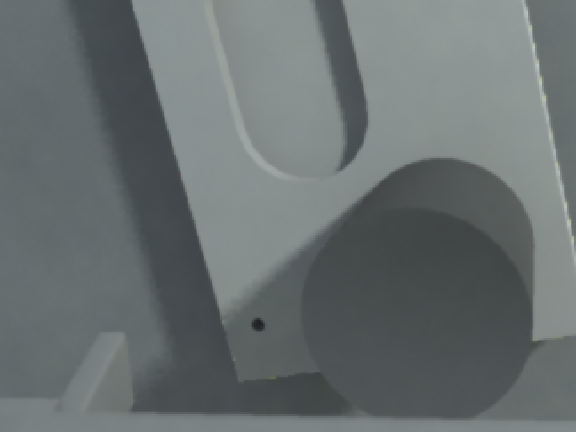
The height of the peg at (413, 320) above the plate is 5.5 cm.
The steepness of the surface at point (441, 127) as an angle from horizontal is 0°.
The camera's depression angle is 67°.
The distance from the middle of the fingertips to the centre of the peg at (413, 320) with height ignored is 0.5 cm.
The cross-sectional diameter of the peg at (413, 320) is 4.9 cm.
